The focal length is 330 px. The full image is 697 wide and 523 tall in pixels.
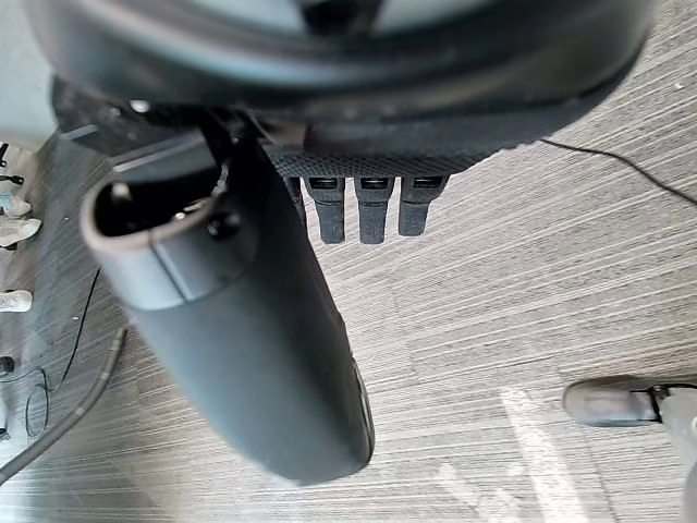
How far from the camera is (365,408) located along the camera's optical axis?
85mm

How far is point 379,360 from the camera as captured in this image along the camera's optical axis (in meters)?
0.696

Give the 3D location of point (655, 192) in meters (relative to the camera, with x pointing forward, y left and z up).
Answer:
(0.482, -0.452, 0.108)

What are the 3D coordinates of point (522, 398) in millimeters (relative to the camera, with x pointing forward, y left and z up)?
(554, -288, -226)

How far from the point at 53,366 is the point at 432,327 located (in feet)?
5.190

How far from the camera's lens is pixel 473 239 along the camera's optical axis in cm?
61.7

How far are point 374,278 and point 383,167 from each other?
64.1 centimetres

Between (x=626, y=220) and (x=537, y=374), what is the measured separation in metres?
0.278

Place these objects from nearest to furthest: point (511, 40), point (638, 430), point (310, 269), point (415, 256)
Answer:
point (511, 40)
point (310, 269)
point (638, 430)
point (415, 256)

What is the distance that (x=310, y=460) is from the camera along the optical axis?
6.9 cm

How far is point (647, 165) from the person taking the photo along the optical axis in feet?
1.605

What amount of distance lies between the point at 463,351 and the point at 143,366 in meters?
1.099

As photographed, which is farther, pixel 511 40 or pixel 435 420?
pixel 435 420

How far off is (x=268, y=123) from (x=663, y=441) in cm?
66.8

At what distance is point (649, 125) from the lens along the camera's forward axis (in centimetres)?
49.2

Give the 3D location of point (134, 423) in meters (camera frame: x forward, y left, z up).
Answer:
(1.138, 0.755, -0.550)

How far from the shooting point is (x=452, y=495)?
0.595 metres

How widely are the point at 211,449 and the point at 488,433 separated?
2.502ft

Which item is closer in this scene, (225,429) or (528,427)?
(225,429)

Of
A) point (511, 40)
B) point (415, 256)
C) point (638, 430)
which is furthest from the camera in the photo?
point (415, 256)

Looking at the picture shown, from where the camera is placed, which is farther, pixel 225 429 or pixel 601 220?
pixel 601 220

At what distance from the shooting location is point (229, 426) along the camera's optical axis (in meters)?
0.061

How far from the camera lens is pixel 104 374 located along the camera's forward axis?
1.126 metres
